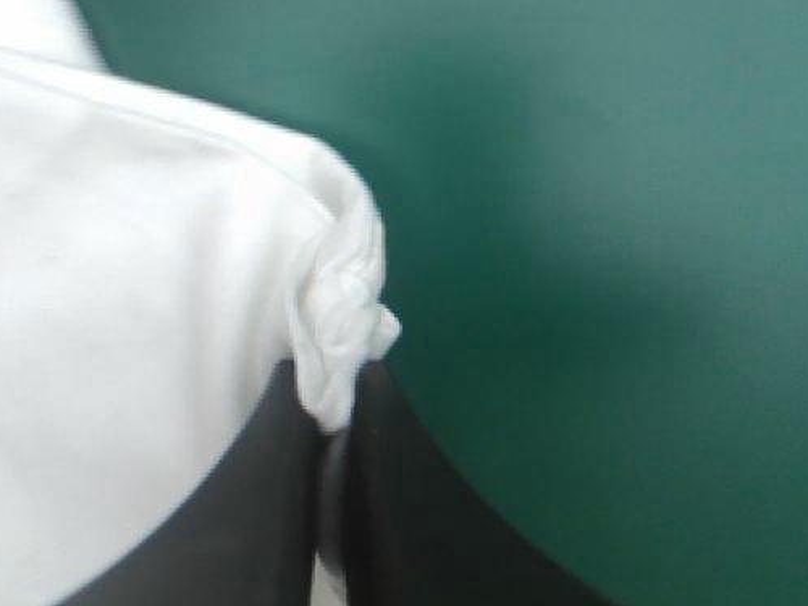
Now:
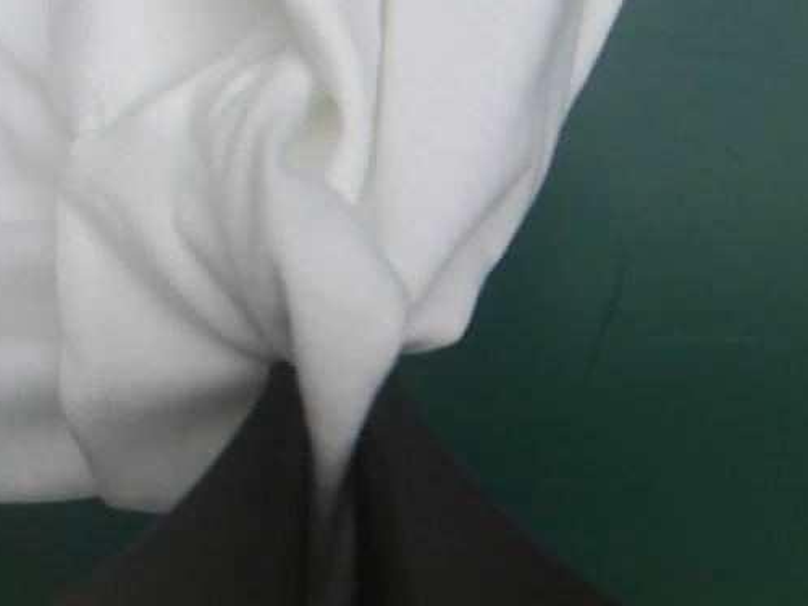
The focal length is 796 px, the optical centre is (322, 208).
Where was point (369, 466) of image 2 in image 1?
on the gripper
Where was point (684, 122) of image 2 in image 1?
out of view
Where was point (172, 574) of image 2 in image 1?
on the gripper
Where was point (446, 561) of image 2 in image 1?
on the gripper
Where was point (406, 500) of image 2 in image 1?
on the gripper
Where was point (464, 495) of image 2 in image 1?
on the gripper
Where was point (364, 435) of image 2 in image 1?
on the gripper
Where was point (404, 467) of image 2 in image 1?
on the gripper
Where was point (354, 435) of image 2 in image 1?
on the gripper
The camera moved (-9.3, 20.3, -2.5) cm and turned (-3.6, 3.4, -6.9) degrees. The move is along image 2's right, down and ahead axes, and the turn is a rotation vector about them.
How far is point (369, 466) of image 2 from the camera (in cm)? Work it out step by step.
In image 1: it moves with the camera, so can't triangulate
Depth by eye ≈ 9.1 cm
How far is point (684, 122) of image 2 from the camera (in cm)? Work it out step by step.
In image 1: out of view, so can't triangulate
Depth by eye ≈ 21.3 cm
